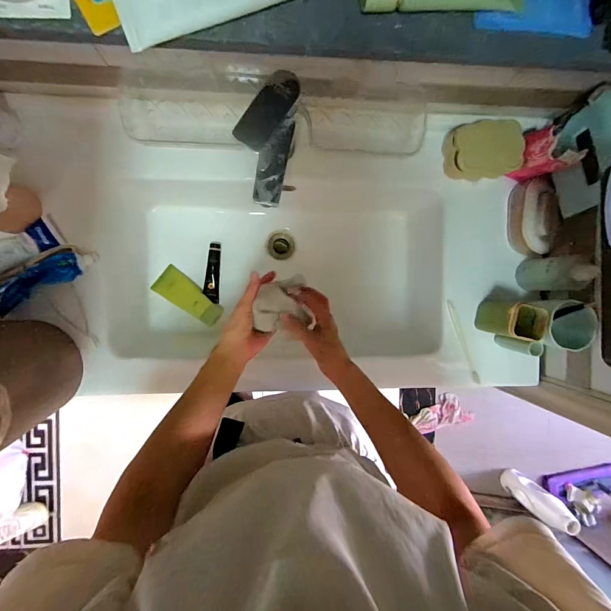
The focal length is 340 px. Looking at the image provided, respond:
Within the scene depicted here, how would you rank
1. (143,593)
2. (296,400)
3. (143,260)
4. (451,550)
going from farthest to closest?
(143,260), (296,400), (451,550), (143,593)

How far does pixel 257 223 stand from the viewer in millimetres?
766

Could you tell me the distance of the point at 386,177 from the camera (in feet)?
2.243

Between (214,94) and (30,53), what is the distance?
0.758 ft

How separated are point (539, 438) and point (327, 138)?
1.452 meters

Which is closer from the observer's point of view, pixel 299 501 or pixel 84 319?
pixel 299 501

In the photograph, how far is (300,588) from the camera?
0.222 metres

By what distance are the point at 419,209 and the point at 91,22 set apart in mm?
578

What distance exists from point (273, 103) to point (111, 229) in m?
0.372

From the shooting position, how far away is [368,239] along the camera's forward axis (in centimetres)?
76.8

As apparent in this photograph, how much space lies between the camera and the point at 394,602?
0.735 ft

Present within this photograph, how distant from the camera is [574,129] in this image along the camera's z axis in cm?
57.2

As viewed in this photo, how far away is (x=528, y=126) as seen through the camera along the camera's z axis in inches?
24.79

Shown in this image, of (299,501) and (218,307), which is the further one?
(218,307)

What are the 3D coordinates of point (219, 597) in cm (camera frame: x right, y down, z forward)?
(-5.4, 18.4, 21.7)

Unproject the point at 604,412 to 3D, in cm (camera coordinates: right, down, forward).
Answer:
(47.8, 17.2, 55.1)

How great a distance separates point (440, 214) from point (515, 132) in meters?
0.172

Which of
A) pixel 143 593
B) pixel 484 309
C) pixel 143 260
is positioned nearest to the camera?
pixel 143 593

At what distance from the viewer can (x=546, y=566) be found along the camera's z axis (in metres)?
0.283

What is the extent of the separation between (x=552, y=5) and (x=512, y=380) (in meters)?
0.624

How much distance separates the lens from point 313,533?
258 mm

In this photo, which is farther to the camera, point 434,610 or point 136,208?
point 136,208

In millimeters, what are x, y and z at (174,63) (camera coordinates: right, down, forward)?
(-185, -342, 487)
